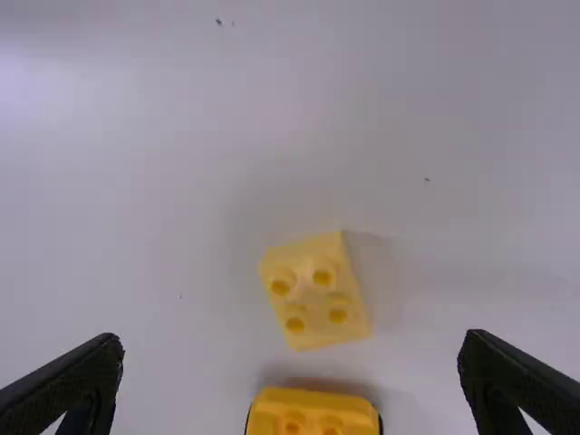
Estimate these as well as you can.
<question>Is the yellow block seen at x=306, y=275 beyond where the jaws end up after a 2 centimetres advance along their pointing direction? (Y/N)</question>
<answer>Y.</answer>
